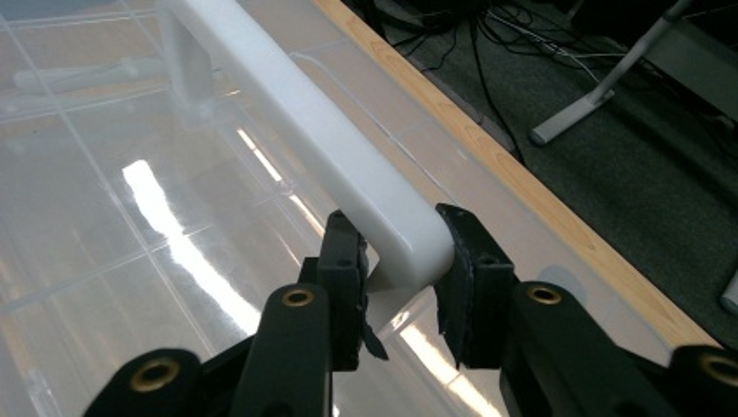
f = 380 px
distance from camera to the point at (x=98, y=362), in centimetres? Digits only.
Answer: 26.0
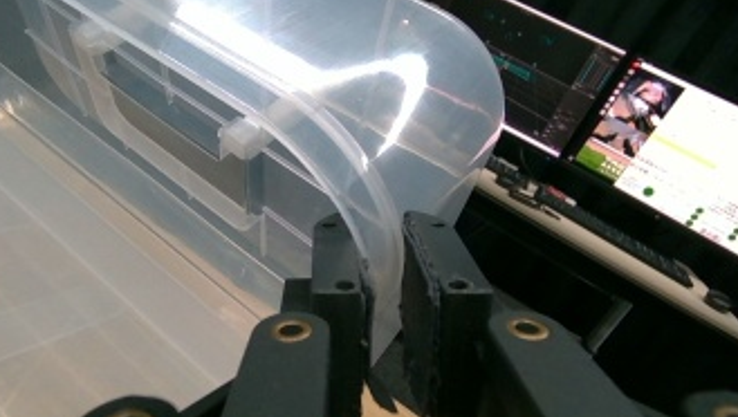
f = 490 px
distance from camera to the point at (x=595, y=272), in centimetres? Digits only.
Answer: 103.9
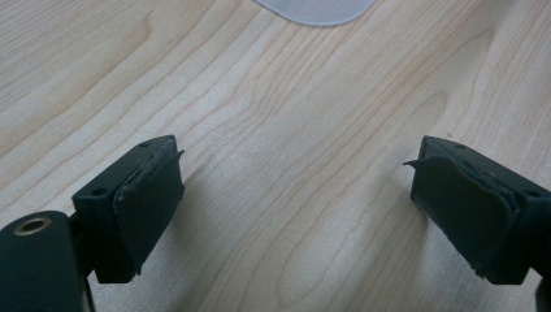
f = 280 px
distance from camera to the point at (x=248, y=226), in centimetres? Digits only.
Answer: 9.5
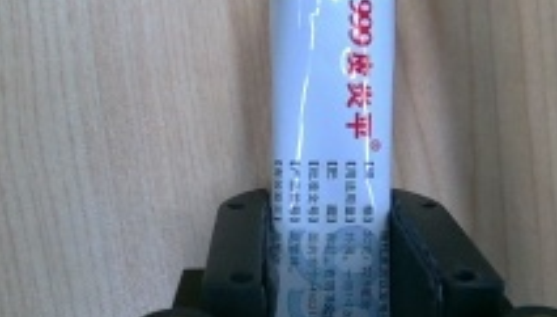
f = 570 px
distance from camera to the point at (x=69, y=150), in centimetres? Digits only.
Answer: 11.2
